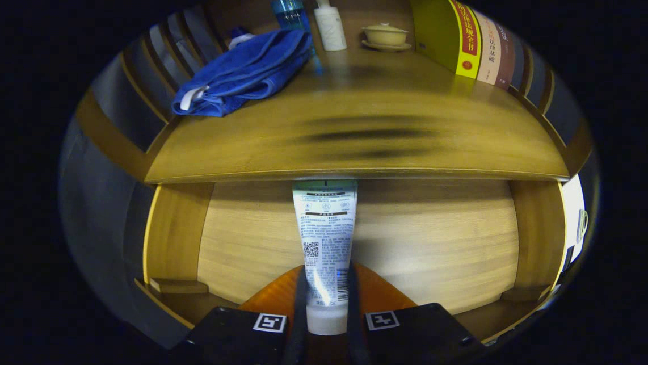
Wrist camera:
Compared with the wooden countertop at <356, 135>, is the point at <429, 248> farther from the camera? True or false?
=> true
Give the depth of the surface at <261, 114> relative to the camera.
=> 177 millimetres
Is it the surface at <293, 168> or the folded blue towel at <243, 72> that's farther from the camera?
=> the folded blue towel at <243, 72>
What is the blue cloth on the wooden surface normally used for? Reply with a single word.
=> Drying
Could you estimate how far the surface at <357, 164> is from the camera?
=> 126 millimetres
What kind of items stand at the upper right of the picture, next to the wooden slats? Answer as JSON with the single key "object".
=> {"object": "books"}
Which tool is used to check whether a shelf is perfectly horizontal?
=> A spirit level
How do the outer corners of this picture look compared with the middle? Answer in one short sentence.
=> The corners are black, while the middle is lit and visible.
